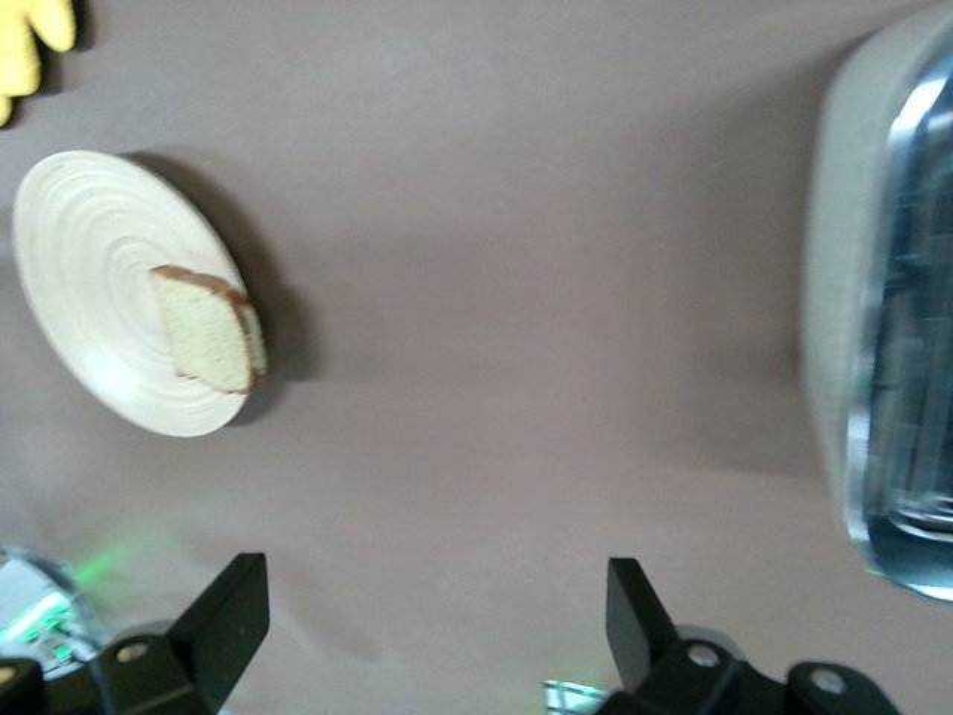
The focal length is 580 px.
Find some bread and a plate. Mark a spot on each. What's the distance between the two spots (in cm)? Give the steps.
Bread: pixel (210, 319), depth ≈ 51.9 cm
Plate: pixel (97, 219), depth ≈ 56.3 cm
Offset across the image ≈ 16.8 cm
Depth offset = 56.3 − 51.9 = 4.4 cm
Straight-line distance = √(offset across the image² + depth offset²) = √(16.8² + 4.4²) = 17.4 cm
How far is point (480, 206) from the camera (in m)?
0.444
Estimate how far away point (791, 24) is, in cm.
33.1
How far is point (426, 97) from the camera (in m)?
0.424
